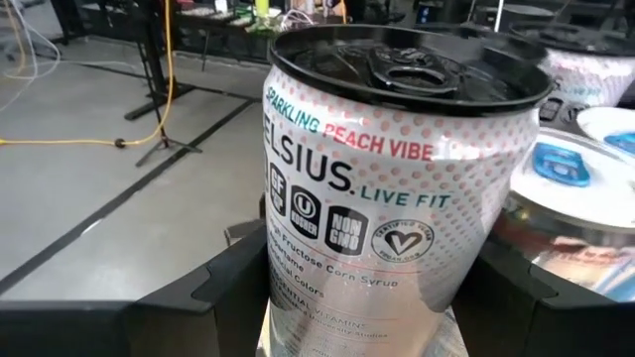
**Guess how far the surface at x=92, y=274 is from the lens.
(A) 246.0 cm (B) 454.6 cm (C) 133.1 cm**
C

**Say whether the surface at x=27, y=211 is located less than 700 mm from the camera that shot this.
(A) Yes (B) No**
B

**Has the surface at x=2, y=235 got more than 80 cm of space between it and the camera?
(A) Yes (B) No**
A

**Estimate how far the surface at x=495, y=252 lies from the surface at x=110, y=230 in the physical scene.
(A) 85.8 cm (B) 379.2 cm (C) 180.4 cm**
C

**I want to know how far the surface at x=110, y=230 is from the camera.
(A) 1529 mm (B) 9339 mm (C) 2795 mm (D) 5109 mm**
A

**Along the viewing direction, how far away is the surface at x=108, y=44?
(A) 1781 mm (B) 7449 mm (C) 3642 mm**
C

